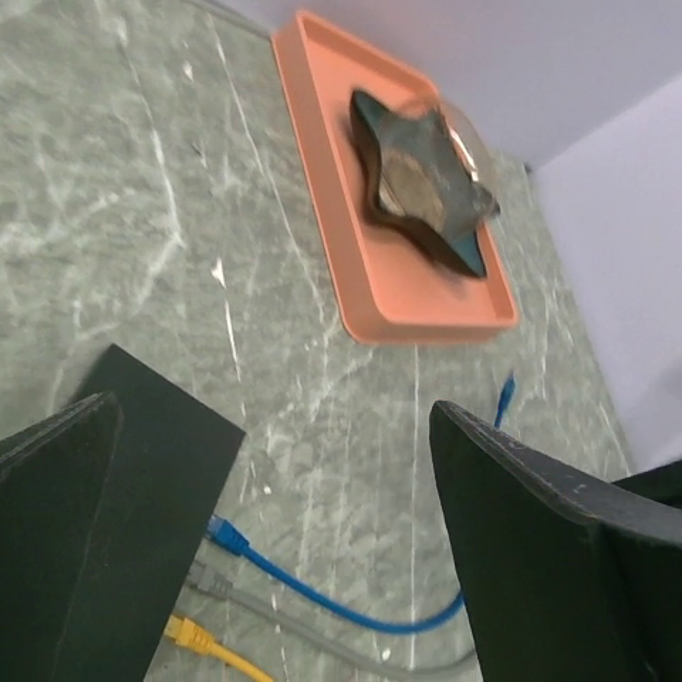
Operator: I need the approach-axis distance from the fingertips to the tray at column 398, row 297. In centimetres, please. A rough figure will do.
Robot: 28 cm
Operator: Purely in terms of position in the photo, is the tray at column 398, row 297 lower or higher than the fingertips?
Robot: higher
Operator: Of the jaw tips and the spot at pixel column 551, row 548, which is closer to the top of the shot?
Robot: the jaw tips
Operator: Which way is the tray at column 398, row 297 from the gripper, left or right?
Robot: right
